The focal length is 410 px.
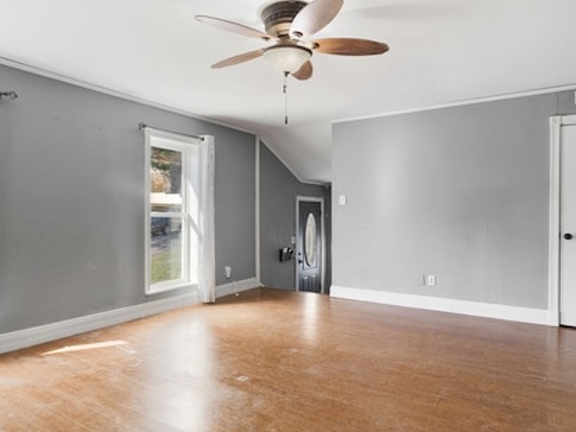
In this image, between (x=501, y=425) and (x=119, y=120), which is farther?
(x=119, y=120)

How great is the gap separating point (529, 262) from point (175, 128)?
439cm

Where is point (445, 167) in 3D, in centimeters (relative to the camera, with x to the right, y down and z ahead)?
(190, -59, 514)

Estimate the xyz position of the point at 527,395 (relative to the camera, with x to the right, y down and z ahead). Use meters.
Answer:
(1.58, 1.19, 2.82)

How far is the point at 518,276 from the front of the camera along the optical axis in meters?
4.70

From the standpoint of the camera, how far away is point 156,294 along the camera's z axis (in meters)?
4.83

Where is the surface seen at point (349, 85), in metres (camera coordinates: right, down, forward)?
(0.61, -1.34, 4.26)

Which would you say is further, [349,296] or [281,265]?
[281,265]

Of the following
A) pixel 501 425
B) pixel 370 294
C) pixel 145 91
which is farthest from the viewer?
pixel 370 294

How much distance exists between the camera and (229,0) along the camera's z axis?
8.10 ft

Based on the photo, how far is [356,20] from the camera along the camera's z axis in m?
2.78

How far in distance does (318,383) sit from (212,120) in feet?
13.1

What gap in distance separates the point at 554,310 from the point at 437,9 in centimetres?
346

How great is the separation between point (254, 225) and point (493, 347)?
12.5 ft

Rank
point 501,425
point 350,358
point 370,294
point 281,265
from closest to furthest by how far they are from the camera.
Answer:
point 501,425, point 350,358, point 370,294, point 281,265

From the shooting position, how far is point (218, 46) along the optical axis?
3.16 m

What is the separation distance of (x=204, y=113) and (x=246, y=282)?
2637 mm

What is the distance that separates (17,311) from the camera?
3.41m

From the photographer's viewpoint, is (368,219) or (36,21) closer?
(36,21)

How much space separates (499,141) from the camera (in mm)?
4824

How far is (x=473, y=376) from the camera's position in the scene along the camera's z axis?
311 centimetres

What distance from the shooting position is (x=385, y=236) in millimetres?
5498

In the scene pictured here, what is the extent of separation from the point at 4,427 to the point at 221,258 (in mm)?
3794
